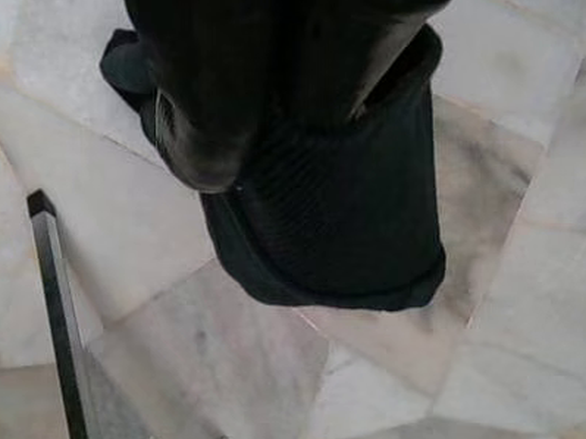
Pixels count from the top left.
distance from camera to the spot at pixel x=551, y=30? Report lengths in centimeters. -> Roughly 66.9 cm.
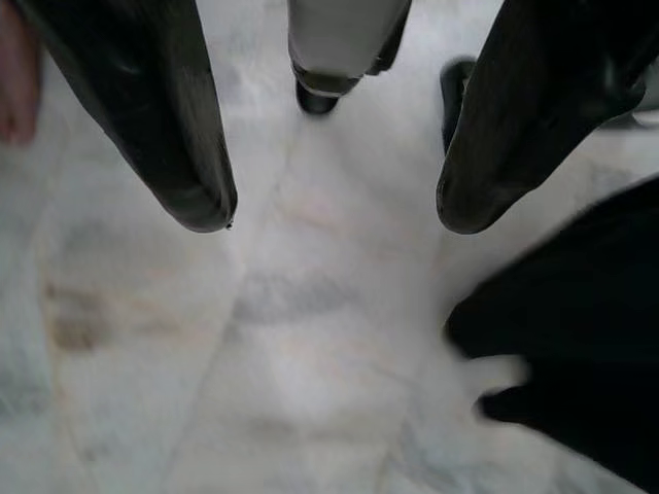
distance from camera to the marble floor at pixel x=256, y=360? Report lengths in centimeters. -> Roughly 64.2 cm.
